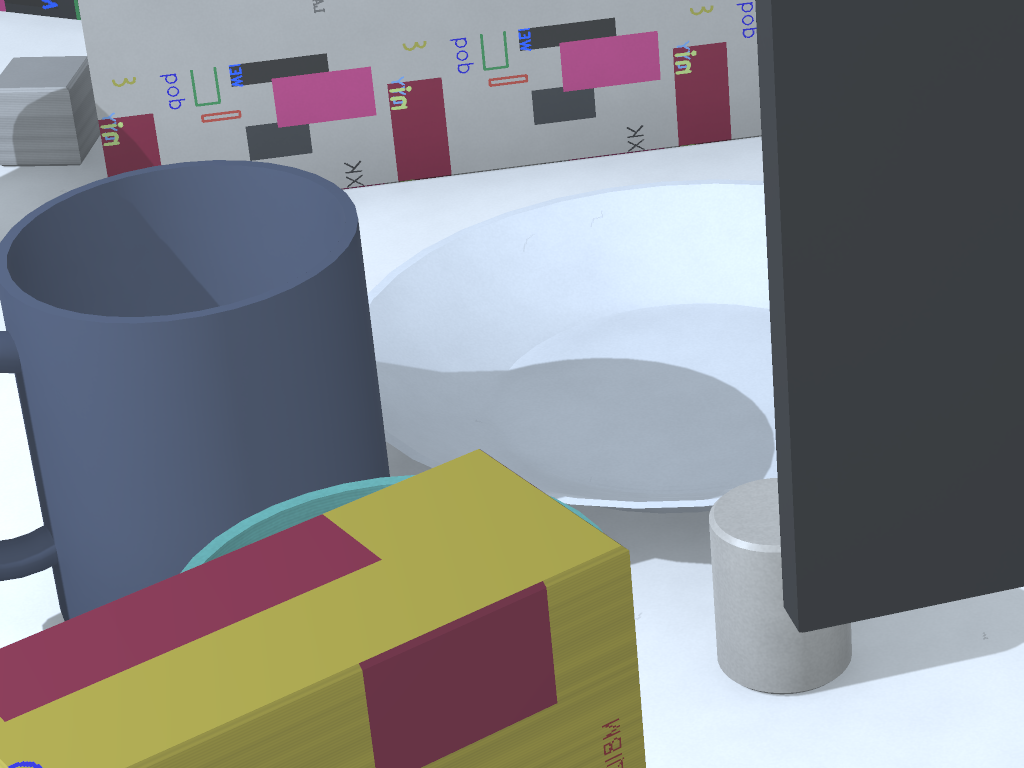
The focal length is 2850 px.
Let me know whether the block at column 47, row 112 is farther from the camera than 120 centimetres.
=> no
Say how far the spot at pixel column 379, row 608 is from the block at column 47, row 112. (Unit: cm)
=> 57.9 centimetres
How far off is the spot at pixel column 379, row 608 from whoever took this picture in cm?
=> 40.6 centimetres
